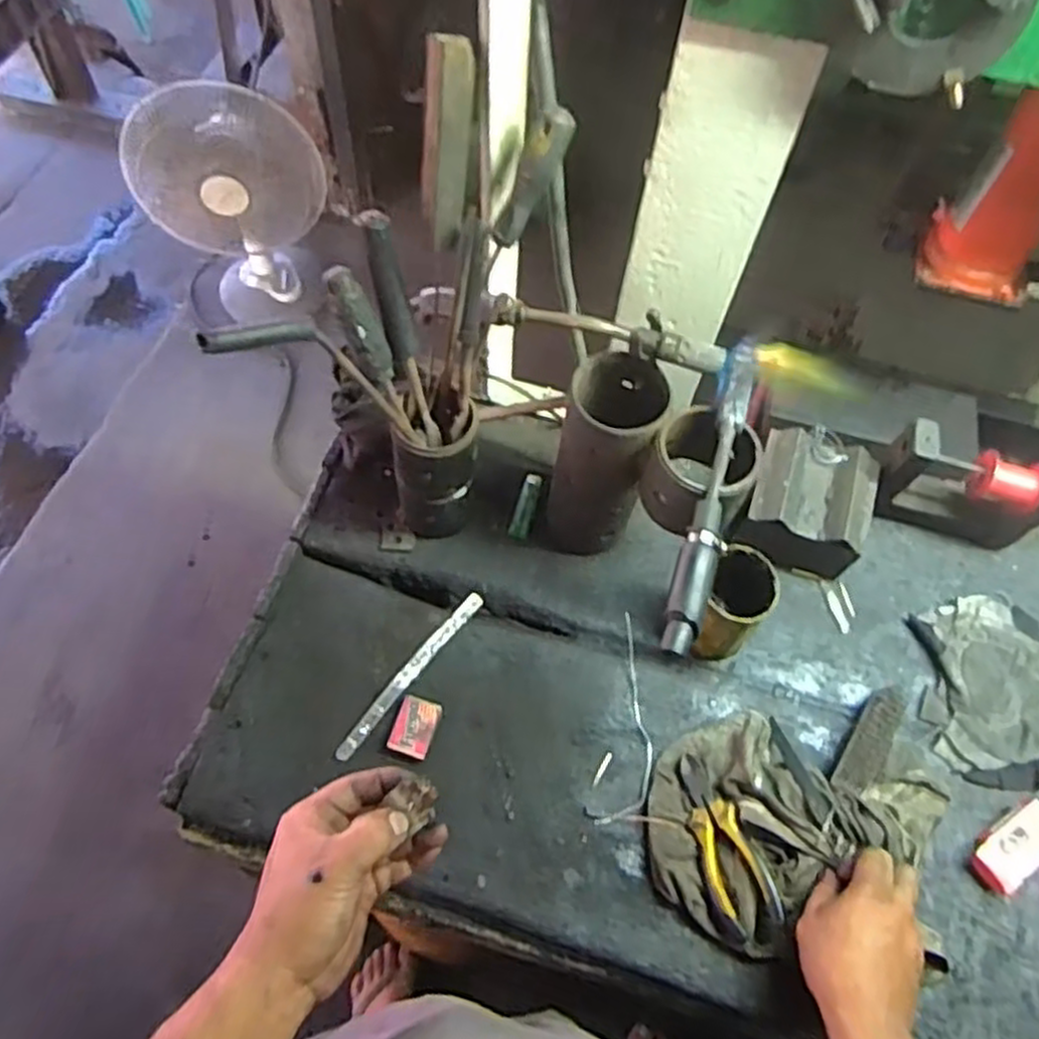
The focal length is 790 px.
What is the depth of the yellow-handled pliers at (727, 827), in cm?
70.4
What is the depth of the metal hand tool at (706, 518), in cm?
62.9
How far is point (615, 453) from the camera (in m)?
0.724
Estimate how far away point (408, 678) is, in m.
0.789
